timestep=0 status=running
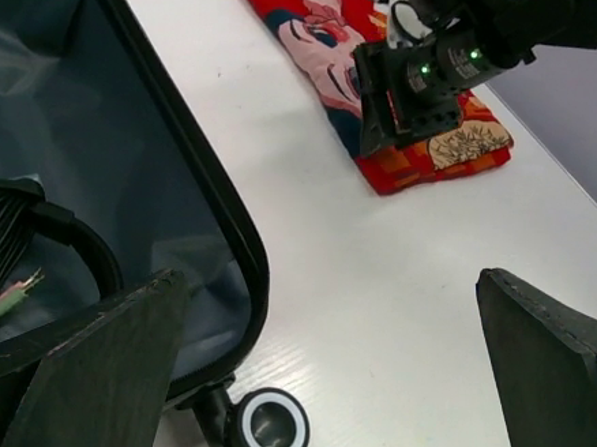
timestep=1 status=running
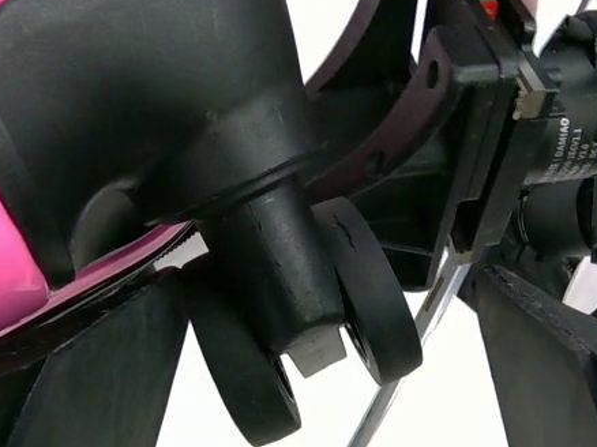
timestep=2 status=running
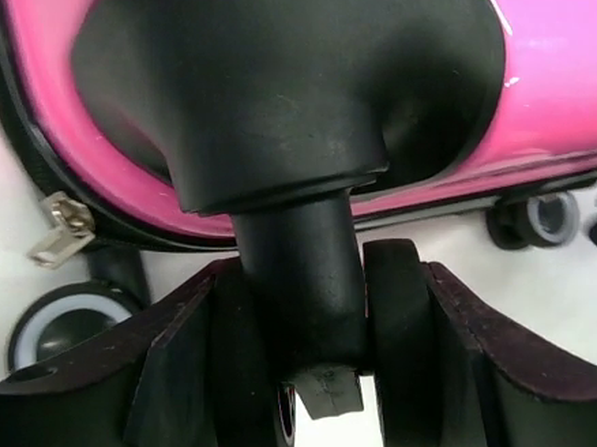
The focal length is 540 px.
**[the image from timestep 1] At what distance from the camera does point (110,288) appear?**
132 mm

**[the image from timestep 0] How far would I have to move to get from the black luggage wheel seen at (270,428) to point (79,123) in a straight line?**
306 mm

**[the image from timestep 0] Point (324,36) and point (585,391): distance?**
693 mm

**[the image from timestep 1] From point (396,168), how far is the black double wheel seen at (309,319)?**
64 mm

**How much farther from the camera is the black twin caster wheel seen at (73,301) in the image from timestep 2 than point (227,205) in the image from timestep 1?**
126 mm

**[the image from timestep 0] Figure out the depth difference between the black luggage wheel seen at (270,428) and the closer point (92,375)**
264 mm

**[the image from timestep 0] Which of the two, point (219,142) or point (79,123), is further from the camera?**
point (219,142)

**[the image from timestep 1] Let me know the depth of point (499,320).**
125 mm

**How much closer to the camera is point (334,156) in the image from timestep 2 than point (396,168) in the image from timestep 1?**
63 mm

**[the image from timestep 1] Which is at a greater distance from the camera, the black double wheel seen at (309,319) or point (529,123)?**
point (529,123)

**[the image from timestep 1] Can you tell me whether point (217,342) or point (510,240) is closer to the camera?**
point (217,342)

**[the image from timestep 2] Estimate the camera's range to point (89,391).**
69 mm

